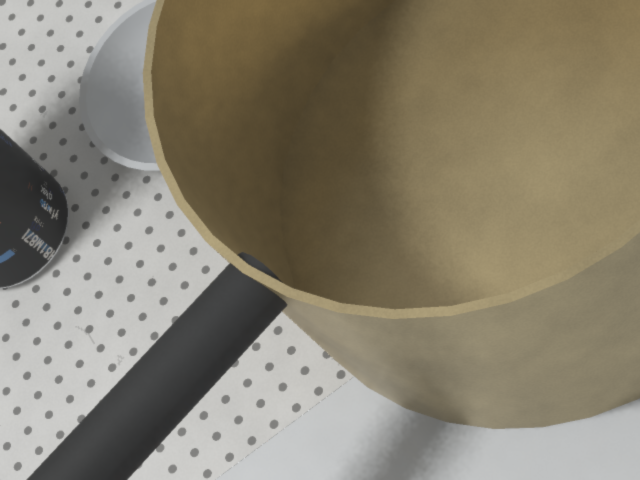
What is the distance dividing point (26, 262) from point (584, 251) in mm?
217

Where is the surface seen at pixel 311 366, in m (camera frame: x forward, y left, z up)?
(0.652, 0.003, -0.046)

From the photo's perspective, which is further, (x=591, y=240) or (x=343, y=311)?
(x=591, y=240)

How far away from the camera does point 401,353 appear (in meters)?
0.553

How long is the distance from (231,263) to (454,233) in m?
0.128

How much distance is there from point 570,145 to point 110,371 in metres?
0.192

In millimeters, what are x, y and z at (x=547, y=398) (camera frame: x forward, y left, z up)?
(586, -74, -52)

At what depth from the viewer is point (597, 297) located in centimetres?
52.4

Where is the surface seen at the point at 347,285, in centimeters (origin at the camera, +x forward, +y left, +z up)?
(65.5, -1.0, -1.7)

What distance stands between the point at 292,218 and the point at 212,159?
6.4 cm

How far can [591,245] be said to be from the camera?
2.064 ft

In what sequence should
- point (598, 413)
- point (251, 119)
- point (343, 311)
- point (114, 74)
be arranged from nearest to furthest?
point (343, 311) < point (598, 413) < point (251, 119) < point (114, 74)

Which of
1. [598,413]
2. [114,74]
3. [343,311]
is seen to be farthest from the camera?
[114,74]

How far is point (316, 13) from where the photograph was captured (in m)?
0.674

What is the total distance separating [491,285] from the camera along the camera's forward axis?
0.636 metres

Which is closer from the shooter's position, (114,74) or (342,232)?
(342,232)

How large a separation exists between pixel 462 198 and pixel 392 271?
37 mm

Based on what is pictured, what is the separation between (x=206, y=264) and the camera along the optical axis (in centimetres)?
68.4

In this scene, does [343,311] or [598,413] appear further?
[598,413]

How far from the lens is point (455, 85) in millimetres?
674

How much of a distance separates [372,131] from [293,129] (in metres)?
0.032

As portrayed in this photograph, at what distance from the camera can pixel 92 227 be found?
70.9 cm

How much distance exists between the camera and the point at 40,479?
0.519 meters
